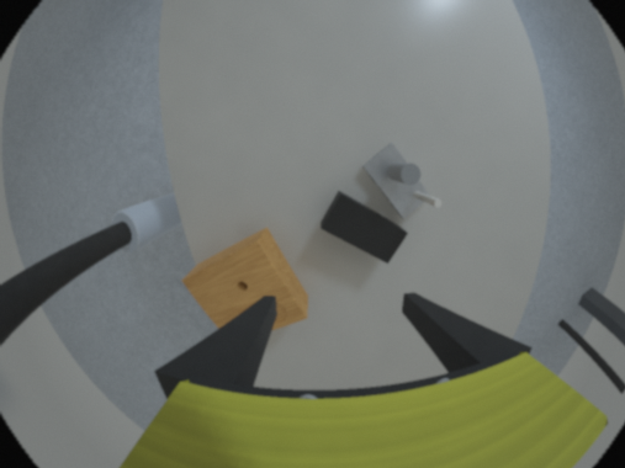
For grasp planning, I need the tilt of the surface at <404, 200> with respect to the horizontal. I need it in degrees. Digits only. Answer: 0
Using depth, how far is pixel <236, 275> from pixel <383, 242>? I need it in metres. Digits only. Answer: 0.221
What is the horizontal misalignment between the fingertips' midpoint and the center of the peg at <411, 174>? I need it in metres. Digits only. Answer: 0.125
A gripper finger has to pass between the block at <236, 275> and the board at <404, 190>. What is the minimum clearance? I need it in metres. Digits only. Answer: 0.173
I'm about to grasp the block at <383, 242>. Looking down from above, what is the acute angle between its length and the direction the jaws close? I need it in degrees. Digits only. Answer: 28
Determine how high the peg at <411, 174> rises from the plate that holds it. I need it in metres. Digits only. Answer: 0.056
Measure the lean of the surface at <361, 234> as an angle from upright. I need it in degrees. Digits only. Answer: 90
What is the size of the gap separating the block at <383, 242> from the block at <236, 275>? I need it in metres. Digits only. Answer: 0.079
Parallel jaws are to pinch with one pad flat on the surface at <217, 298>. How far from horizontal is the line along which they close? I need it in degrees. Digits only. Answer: 90
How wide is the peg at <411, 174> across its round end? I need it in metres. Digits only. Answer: 0.028
